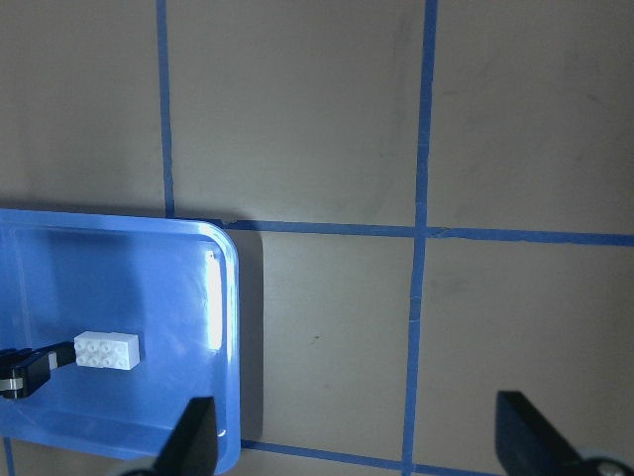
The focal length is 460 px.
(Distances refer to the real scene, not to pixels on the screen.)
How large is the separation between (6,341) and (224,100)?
387mm

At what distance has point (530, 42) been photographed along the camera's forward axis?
0.368 metres

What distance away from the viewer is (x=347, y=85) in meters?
0.403

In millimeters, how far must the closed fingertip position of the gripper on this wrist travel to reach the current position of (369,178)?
280

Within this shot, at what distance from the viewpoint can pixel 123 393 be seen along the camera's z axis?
514mm

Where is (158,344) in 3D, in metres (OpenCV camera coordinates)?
(-0.172, 0.114, 0.492)

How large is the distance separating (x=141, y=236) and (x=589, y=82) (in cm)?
42.9

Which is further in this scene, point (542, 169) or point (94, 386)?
point (94, 386)

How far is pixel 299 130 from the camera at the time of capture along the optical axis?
41.9 centimetres

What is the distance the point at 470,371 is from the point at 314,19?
34.7 cm

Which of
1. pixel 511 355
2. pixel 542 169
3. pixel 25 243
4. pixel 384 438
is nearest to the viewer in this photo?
pixel 542 169

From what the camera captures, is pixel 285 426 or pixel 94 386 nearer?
pixel 285 426

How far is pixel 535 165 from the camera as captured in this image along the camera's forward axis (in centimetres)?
38.5

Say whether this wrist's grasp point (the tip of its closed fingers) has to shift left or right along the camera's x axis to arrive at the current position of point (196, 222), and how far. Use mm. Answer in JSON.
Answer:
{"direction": "left", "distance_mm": 124}

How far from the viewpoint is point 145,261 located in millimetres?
476

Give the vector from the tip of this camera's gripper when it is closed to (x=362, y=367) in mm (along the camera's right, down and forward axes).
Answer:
(30, 69, 291)

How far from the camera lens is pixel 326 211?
0.428 meters

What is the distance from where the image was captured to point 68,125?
46.6cm

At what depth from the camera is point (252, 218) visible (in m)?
0.445

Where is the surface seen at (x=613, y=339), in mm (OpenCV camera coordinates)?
(256, 88, 399)

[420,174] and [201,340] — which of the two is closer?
[420,174]

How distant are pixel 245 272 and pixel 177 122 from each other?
15.8cm

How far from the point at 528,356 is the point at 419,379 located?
10.1 cm

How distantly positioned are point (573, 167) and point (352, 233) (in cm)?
19.3

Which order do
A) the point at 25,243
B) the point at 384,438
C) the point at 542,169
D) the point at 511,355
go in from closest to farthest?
the point at 542,169 → the point at 511,355 → the point at 384,438 → the point at 25,243

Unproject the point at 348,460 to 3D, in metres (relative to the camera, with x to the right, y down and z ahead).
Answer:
(0.030, 0.229, 0.475)

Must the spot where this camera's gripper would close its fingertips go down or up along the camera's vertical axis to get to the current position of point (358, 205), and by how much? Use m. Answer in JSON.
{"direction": "up", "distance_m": 0.087}
